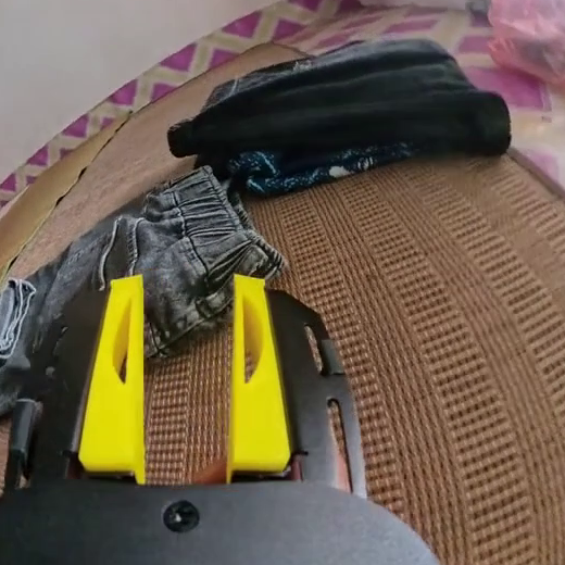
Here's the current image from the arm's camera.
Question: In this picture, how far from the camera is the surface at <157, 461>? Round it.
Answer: It's about 31cm away.

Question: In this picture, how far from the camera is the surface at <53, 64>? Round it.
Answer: It's about 186cm away.

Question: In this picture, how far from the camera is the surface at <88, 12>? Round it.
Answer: It's about 165cm away.

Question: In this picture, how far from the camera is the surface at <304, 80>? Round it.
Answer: It's about 52cm away.

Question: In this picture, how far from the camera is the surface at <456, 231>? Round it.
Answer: It's about 41cm away.

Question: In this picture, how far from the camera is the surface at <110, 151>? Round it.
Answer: It's about 150cm away.

